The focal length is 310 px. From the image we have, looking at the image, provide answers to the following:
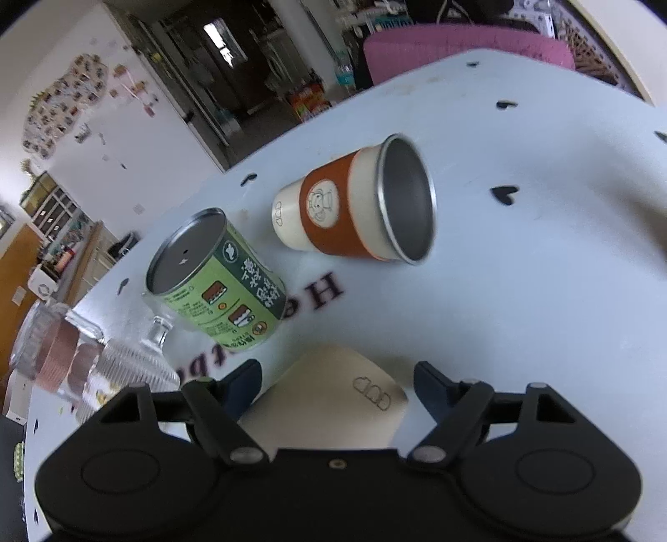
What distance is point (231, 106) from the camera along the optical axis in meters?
3.41

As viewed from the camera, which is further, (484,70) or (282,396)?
(484,70)

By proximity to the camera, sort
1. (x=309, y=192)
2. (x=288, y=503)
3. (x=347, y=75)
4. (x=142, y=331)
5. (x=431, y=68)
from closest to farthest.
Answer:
(x=288, y=503) < (x=309, y=192) < (x=142, y=331) < (x=431, y=68) < (x=347, y=75)

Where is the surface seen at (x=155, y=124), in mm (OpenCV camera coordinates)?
(-1343, -1200, 1732)

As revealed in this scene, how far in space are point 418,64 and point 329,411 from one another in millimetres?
893

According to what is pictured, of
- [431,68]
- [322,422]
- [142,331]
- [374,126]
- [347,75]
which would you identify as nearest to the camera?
[322,422]

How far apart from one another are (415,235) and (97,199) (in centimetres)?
269.6

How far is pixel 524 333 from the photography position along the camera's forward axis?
0.500 feet

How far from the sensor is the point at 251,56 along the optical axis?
10.163 ft

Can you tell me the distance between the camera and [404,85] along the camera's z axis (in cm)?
41.2

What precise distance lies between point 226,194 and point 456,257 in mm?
335

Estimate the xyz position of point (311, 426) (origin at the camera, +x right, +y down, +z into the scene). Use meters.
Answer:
(-0.010, 0.050, 0.105)

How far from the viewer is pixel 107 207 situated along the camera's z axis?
1949mm

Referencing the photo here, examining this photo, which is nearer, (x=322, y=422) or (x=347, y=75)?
(x=322, y=422)

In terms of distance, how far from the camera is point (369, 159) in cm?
16.6

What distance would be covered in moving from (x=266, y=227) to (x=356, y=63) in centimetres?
174.6

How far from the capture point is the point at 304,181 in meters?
0.21

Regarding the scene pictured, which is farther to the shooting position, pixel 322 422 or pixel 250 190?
pixel 250 190

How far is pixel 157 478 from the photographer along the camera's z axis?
0.05 meters

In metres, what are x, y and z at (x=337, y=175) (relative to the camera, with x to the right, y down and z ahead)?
(-0.001, -0.069, 0.179)

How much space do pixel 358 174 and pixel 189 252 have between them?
11.6cm

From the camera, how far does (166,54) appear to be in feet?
7.52

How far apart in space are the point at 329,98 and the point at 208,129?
133.9 cm
